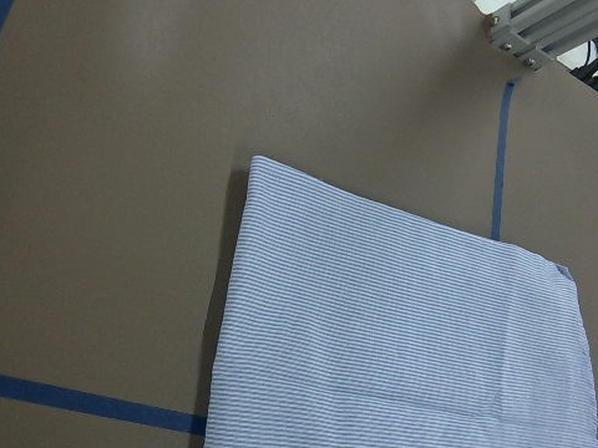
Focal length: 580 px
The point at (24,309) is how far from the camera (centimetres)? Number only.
29.5
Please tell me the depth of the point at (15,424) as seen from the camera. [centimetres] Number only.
28.3
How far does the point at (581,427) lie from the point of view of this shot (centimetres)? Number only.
48.6
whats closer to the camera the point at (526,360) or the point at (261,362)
point at (261,362)
